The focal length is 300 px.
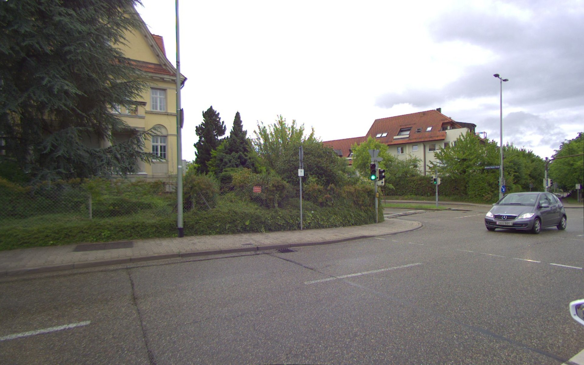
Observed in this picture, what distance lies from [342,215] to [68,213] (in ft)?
32.1

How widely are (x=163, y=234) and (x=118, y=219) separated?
48.9 inches

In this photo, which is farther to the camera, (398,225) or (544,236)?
(398,225)

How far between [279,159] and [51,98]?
28.4 feet

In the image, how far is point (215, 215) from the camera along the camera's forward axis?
963 centimetres

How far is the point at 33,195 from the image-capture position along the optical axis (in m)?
9.98

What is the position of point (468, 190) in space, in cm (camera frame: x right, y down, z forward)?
(2099, 65, 3604)

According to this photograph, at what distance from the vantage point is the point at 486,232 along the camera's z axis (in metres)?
11.0

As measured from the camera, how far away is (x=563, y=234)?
408 inches

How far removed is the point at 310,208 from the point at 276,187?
2.00 m

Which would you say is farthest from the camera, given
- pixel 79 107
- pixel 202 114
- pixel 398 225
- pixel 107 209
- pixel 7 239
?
pixel 202 114

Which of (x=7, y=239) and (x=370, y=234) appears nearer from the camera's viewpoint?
(x=7, y=239)

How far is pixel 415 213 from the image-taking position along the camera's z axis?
2283 centimetres

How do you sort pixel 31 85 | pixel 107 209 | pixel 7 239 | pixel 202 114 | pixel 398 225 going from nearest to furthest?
1. pixel 7 239
2. pixel 31 85
3. pixel 107 209
4. pixel 398 225
5. pixel 202 114

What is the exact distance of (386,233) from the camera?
1119 cm

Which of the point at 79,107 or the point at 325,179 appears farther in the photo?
the point at 325,179

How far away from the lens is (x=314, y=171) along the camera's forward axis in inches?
550

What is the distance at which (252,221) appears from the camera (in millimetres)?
10244

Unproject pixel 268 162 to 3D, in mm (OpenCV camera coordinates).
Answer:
(-1532, -1263, 17897)

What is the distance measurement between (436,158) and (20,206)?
46.1 m

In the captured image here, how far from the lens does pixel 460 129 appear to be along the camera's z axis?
1737 inches

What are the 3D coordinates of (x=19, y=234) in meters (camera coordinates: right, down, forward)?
(-6.63, 1.16, 7.21)

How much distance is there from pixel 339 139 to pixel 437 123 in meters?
20.8
